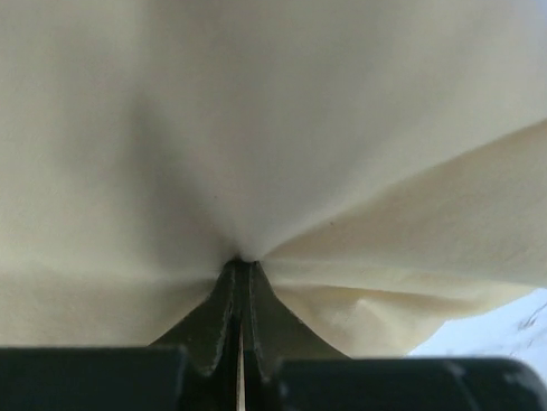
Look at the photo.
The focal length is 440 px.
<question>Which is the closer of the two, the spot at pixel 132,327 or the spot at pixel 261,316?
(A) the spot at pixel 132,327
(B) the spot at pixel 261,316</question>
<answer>(B) the spot at pixel 261,316</answer>
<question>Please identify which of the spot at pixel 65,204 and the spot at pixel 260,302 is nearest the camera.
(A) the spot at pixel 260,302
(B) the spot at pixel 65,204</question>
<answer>(A) the spot at pixel 260,302</answer>
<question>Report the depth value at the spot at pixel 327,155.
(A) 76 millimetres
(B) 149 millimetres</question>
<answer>(B) 149 millimetres</answer>
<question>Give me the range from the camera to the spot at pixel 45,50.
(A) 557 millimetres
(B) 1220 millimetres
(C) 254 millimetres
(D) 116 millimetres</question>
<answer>(D) 116 millimetres</answer>
